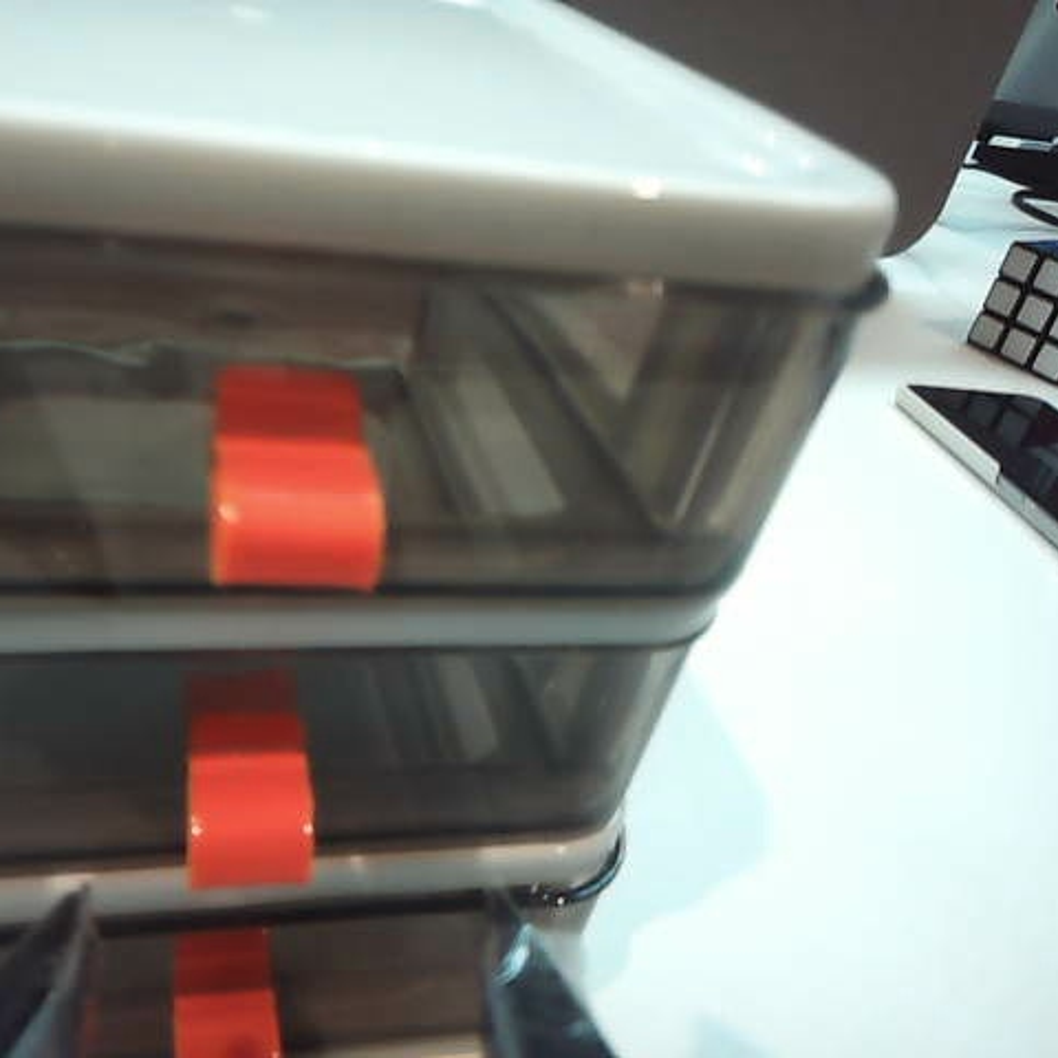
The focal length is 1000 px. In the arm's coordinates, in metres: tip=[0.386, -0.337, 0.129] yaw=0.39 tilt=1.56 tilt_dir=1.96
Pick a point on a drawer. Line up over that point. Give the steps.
Drawer: at (82, 474)
Where the gripper would land: below the image
Error right in the image ≈ -0.027 m
Error up in the image ≈ 0.031 m
Image right, in the arm's axes = (cos(yaw), sin(yaw)) = (cos(0.39), sin(0.39)) = (0.925, 0.380)
Image up, in the arm's axes = (-sin(yaw), cos(yaw)) = (-0.380, 0.925)
Move = error right · image right + error up · image up = -0.027 · (0.925, 0.380) + 0.031 · (-0.380, 0.925) = (-0.037, 0.018) m
Target = tip + move = (0.386, -0.337) + (-0.037, 0.018) = (0.349, -0.319) m
Length of the move = √((-0.037)² + 0.018²) = 0.041 m
Lined up before the move (within 0.02 m)? 0.041 ≥ 0.02, so no
